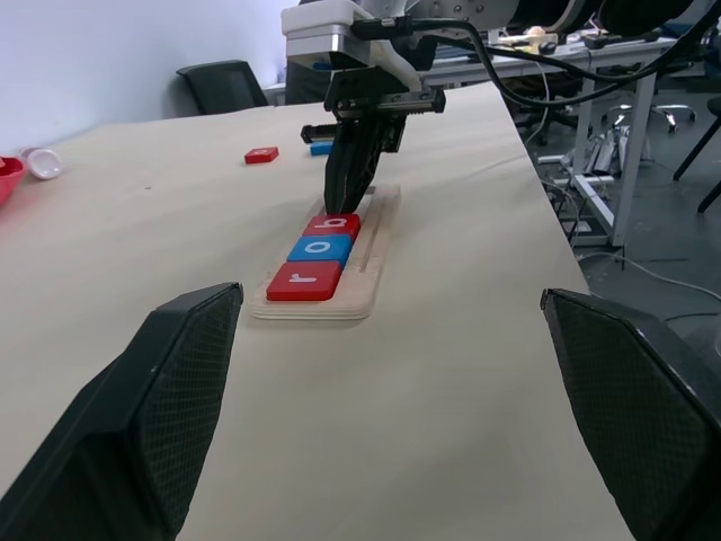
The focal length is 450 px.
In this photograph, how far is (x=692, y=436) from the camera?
0.185 ft

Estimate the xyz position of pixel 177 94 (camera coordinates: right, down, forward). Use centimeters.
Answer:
(-40.1, -39.4, 95.6)

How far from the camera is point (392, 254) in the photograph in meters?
0.246

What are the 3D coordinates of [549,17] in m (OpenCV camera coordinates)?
(0.121, -0.165, 0.280)

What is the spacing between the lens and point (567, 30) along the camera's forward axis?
291 mm

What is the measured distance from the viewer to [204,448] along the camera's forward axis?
7.5 centimetres

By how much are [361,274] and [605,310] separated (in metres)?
0.147

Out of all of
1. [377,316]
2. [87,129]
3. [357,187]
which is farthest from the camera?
[87,129]

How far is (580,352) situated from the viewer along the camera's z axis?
8.4cm

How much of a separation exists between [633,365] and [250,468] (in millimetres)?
80

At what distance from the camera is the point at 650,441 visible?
0.064 meters

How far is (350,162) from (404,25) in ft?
0.282

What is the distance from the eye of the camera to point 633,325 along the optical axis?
7.0 cm

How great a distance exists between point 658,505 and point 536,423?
0.040m

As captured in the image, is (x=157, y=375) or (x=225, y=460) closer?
(x=157, y=375)

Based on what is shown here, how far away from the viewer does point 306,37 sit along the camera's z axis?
20.3 cm

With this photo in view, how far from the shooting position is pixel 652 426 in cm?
6.3

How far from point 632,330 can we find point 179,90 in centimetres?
107.9

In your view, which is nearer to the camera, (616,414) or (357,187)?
(616,414)

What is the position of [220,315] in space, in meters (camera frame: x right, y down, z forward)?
(-0.027, 0.008, 0.084)

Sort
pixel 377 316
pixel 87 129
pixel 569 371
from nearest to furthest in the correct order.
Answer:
pixel 569 371
pixel 377 316
pixel 87 129

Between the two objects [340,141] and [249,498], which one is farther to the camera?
[340,141]
